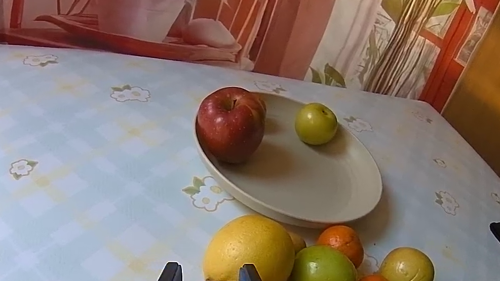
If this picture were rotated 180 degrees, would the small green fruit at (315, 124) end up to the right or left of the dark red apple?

Left

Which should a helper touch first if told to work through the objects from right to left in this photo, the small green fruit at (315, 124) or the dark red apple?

The small green fruit

